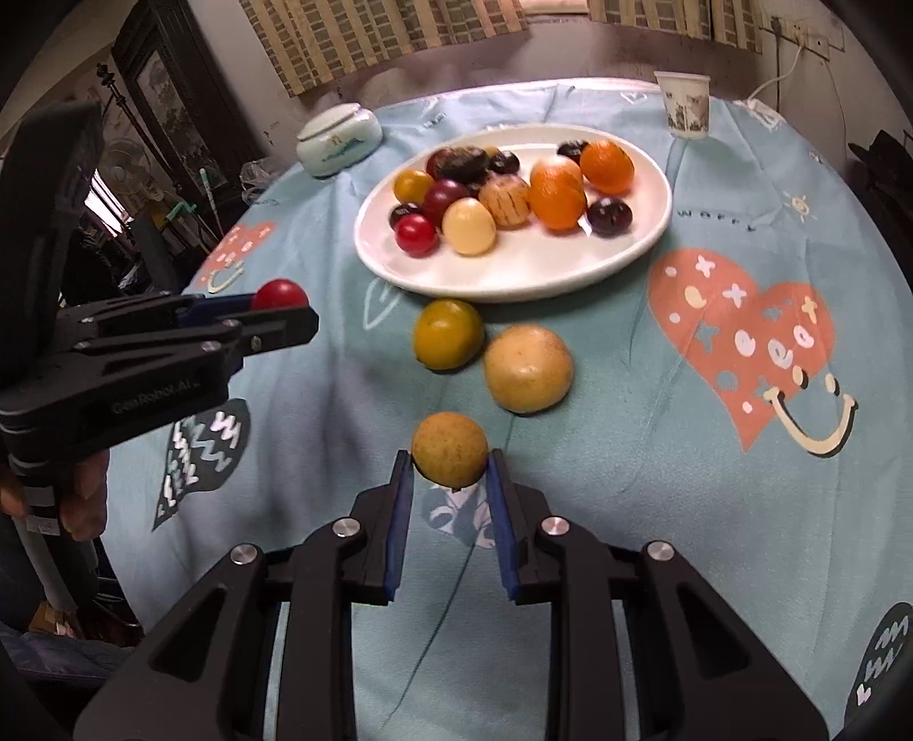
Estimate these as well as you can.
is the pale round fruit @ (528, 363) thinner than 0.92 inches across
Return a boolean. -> False
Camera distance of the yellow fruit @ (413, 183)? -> ~10.9 inches
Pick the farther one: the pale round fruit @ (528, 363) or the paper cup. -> The paper cup
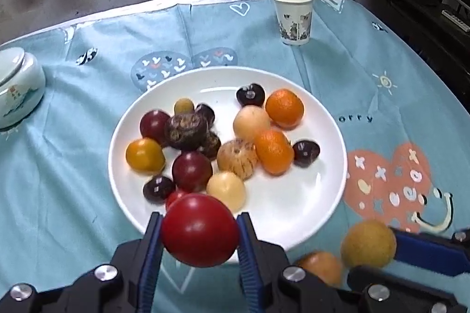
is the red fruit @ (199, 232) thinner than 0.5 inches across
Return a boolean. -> False
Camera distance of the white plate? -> ~10.8 inches
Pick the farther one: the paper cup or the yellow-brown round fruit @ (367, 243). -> The paper cup
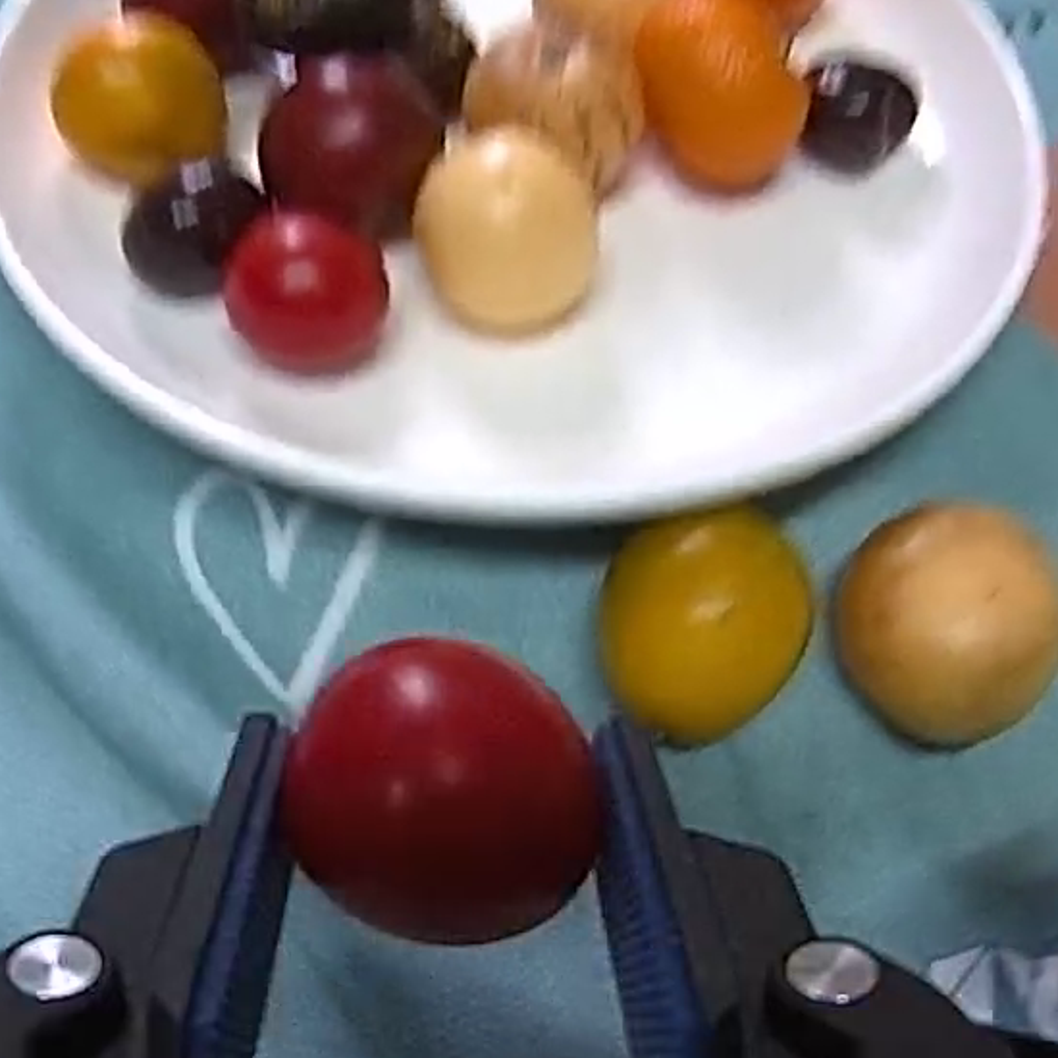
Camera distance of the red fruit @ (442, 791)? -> ~4.1 inches
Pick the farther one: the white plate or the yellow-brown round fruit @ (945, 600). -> The white plate
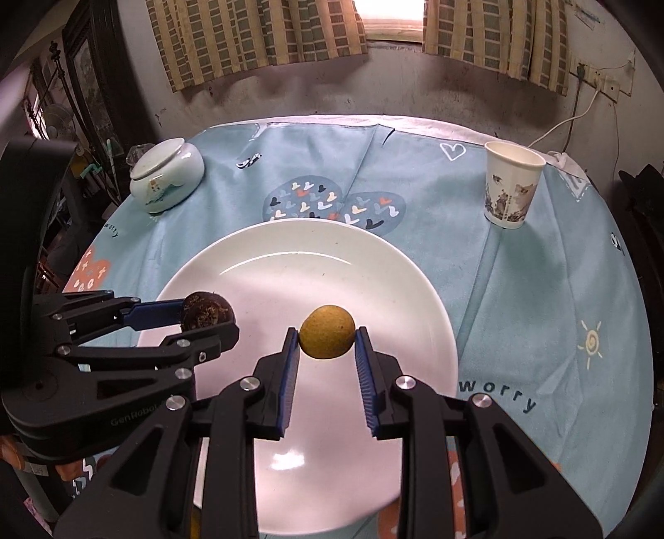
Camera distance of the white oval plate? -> ~5.2 inches
